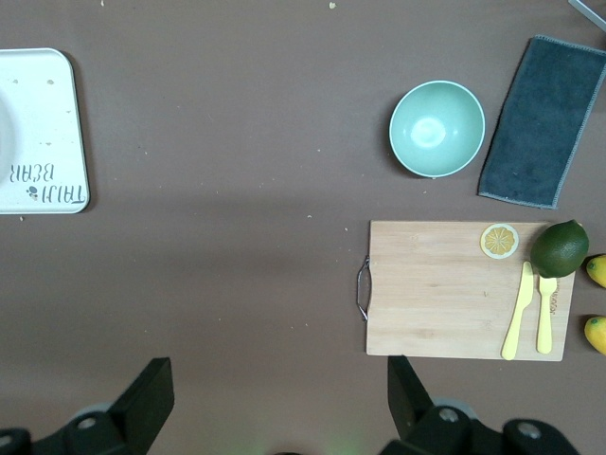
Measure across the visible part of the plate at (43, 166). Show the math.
Real size ≈ 26.9 cm
Edges: (44, 48), (44, 212)
Size in pixels = 212 − 48 = 164 px
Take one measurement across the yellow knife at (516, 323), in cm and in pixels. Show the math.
Real size ≈ 16.4 cm
Edges: (508, 360), (531, 267)
Size in pixels = √((531 − 508)² + (360 − 267)²) = 96 px
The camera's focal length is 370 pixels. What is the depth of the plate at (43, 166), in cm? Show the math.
Distance = focal length × real size / size in pixels = 370 × 26.9 / 164 = 60.7 cm
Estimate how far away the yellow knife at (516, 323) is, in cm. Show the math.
Distance = focal length × real size / size in pixels = 370 × 16.4 / 96 = 63.2 cm
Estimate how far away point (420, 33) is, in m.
0.540
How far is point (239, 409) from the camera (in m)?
0.689
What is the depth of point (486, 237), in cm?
57.8
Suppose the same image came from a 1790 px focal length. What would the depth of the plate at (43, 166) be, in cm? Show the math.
Distance = focal length × real size / size in pixels = 1790 × 26.9 / 164 = 293.6 cm
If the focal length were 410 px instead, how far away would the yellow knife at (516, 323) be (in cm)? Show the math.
Distance = focal length × real size / size in pixels = 410 × 16.4 / 96 = 70.0 cm
